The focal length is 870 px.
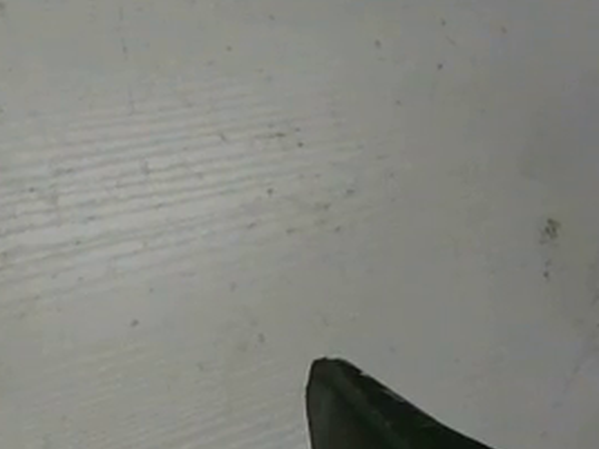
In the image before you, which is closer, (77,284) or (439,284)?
(77,284)

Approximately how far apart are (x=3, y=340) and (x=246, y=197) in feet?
0.315

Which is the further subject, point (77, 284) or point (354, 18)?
point (354, 18)

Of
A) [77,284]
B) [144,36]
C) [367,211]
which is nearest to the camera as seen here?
[77,284]

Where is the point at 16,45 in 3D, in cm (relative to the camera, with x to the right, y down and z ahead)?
(-9.0, -5.8, 27.2)

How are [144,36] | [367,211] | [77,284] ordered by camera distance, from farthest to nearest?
[367,211] > [144,36] > [77,284]

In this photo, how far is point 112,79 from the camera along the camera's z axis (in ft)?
0.936

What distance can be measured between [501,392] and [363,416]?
0.748 feet

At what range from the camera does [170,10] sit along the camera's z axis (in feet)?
0.985

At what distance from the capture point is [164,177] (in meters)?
0.287

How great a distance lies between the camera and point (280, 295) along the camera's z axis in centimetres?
29.8

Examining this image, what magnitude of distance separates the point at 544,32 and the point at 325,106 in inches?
4.25

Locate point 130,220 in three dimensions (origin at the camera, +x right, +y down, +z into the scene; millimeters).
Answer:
(-55, -1, 279)

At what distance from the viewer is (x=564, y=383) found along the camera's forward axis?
34.7cm

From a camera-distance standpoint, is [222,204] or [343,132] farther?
[343,132]

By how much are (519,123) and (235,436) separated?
169mm

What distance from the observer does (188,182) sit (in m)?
0.291

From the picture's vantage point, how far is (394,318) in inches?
12.51

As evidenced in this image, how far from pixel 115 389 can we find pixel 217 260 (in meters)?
0.056

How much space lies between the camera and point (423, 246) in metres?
0.329

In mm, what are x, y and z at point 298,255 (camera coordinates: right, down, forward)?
(-1, 11, 304)

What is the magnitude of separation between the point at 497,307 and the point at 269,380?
0.319 ft

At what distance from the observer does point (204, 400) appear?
0.279 m
